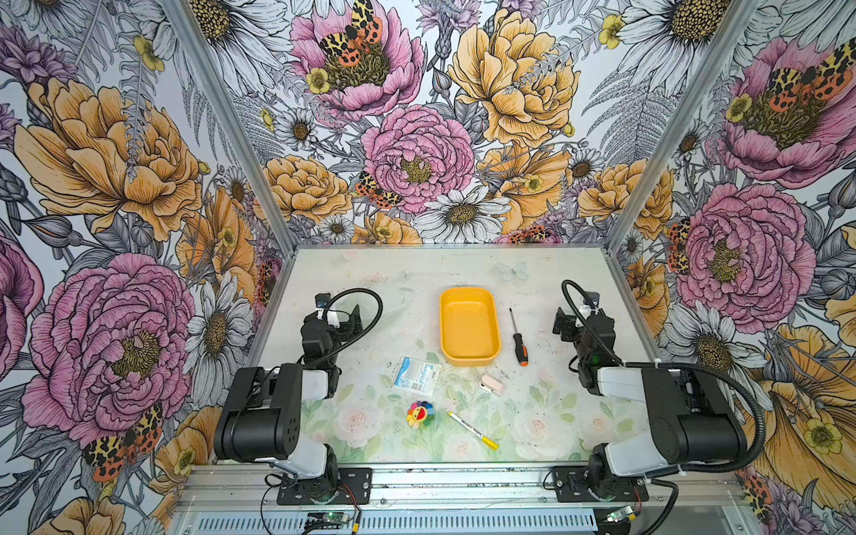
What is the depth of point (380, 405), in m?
0.88
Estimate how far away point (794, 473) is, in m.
0.65
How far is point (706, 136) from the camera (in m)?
0.85
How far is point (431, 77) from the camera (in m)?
0.85
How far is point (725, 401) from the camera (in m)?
0.47
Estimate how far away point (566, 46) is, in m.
0.80
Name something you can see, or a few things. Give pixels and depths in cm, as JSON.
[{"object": "white blue packet", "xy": [417, 376], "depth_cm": 91.4}, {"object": "pink eraser", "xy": [493, 385], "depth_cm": 87.8}, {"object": "colourful flower toy", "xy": [420, 414], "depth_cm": 84.3}, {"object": "white vented cable duct", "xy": [582, 523], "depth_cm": 71.7}]
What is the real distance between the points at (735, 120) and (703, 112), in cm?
11.2
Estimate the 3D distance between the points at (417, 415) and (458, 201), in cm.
67.3
